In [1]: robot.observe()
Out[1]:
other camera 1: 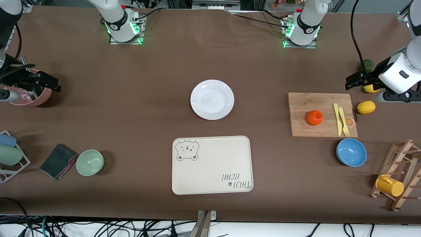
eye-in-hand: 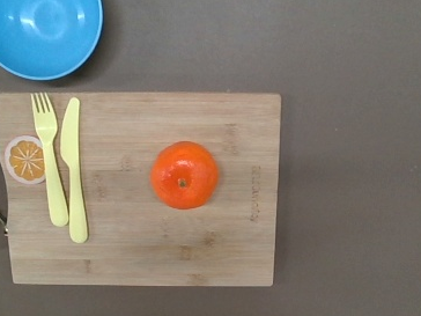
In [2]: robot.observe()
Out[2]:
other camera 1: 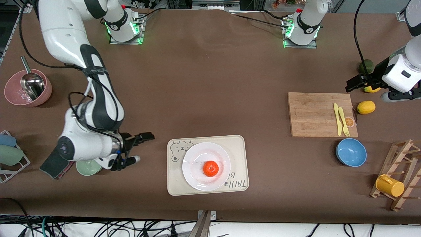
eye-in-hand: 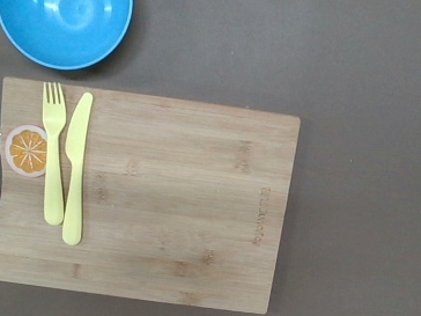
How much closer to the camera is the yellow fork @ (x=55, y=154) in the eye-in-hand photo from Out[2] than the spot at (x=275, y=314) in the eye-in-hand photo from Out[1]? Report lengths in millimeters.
84 mm
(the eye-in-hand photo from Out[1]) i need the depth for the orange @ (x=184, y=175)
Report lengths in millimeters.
471 mm
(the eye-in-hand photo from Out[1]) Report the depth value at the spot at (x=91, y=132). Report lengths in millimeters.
517 mm
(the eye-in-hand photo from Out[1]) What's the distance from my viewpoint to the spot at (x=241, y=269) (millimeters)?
552 mm
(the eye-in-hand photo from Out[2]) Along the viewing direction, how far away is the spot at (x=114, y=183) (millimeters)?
503 mm
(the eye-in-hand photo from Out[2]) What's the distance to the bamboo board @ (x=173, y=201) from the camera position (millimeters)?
508 mm
